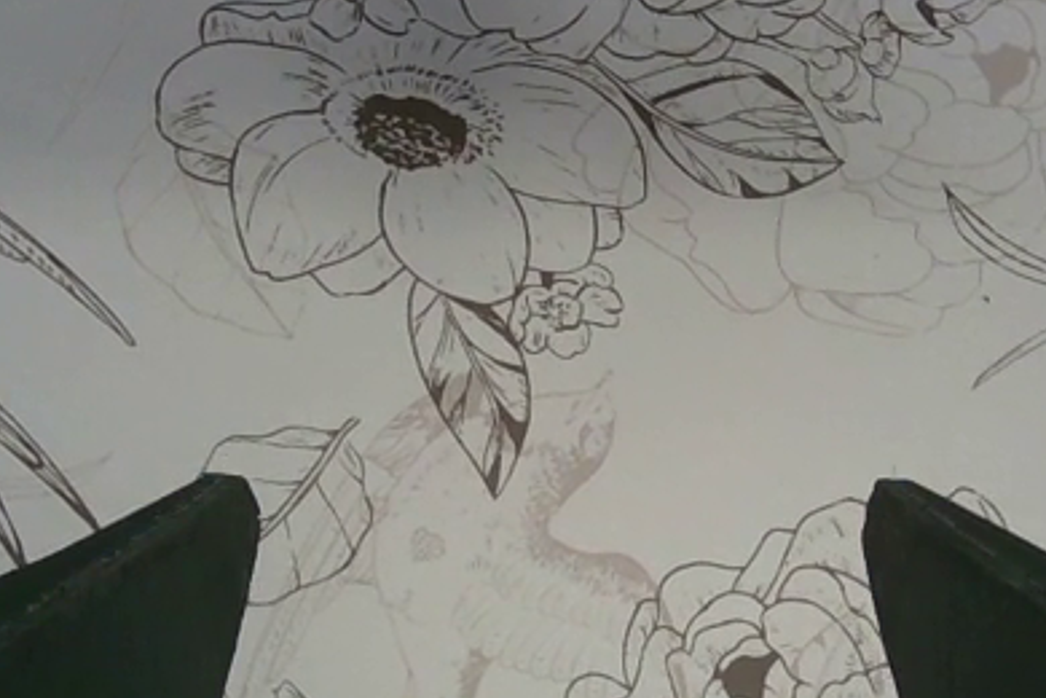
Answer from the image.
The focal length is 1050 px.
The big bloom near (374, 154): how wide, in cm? Just about 5.4 centimetres.
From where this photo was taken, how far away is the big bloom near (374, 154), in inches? Depth: 8.6 inches.
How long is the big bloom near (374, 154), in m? Best guess, 0.099 metres.
